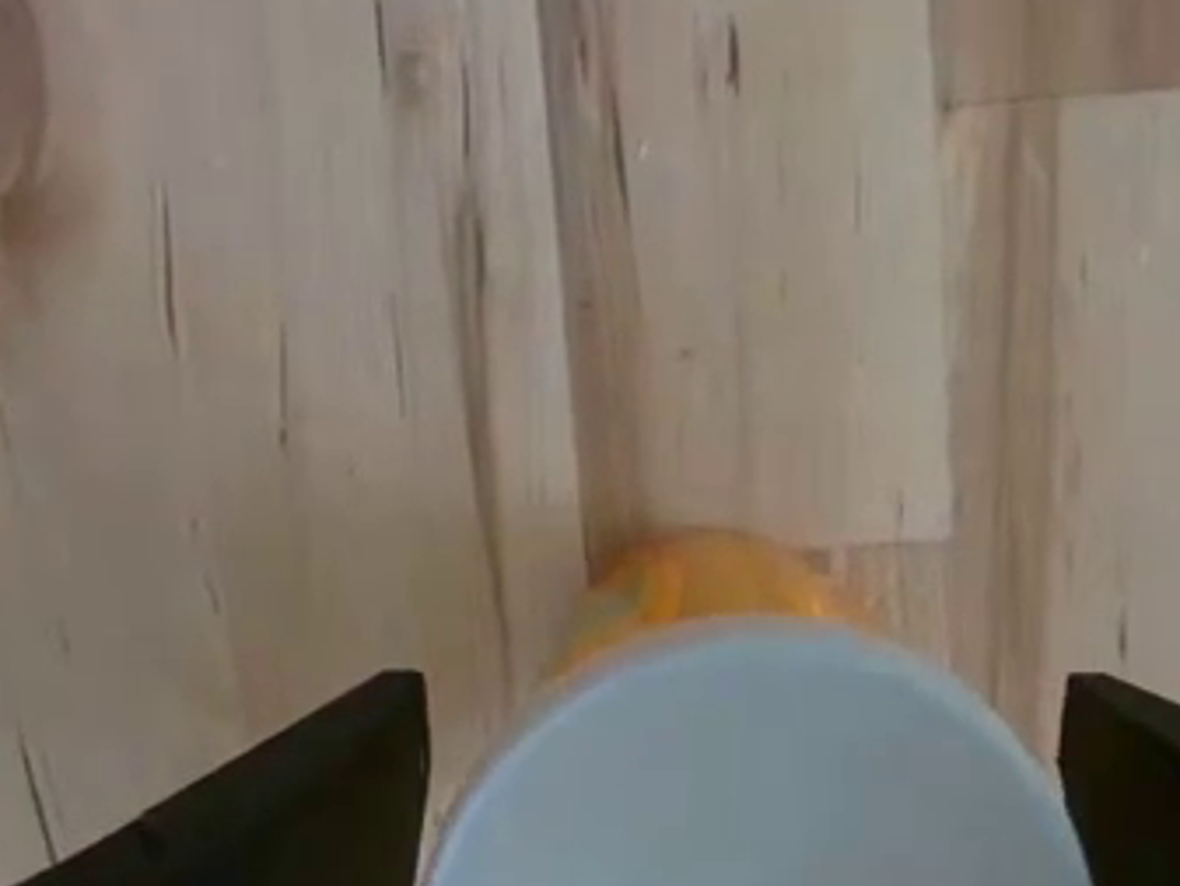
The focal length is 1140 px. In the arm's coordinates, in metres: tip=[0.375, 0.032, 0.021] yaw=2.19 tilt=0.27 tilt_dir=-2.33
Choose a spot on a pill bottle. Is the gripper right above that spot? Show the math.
Pill bottle: pixel (737, 852)
Where the gripper would land: (763, 713)
Error right in the image ~ -0.003 m
Error up in the image ~ 0.001 m
Image right, in the arm's axes = (cos(yaw), sin(yaw)) = (cos(2.19), sin(2.19)) = (-0.580, 0.814)
Image up, in the arm's axes = (-sin(yaw), cos(yaw)) = (-0.814, -0.580)
Move = error right * image right + error up * image up = -0.003 * (-0.580, 0.814) + 0.001 * (-0.814, -0.580) = (0.001, -0.003) m
Target = tip + move = (0.375, 0.032) + (0.001, -0.003) = (0.376, 0.029) m
Length of the move = sqrt(0.001**2 + (-0.003)**2) = 0.003 m
Lined up (within 0.02 m)? 0.003 < 0.02, so yes
